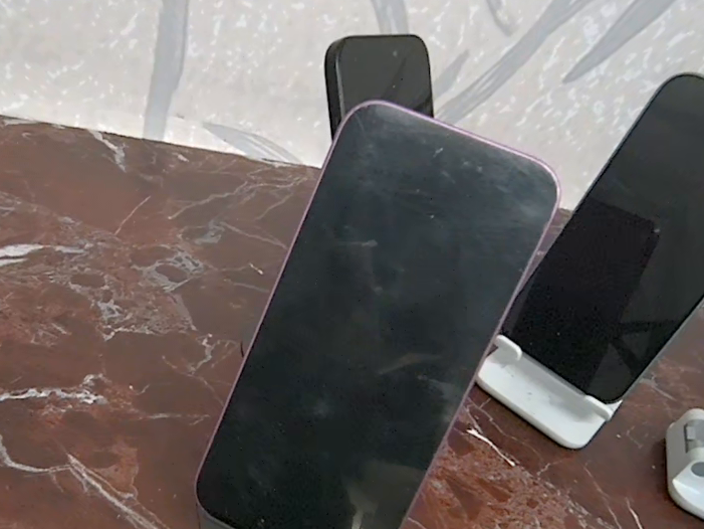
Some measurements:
measured depth of the standing phone @ (372,350)	23.6 cm.
the spot at pixel (447,468) to the standing phone @ (372,350) straight line	14.8 cm.
the spot at pixel (538,99) depth	66.8 cm.
the spot at pixel (538,99) to the spot at pixel (578,31) dist	5.4 cm.
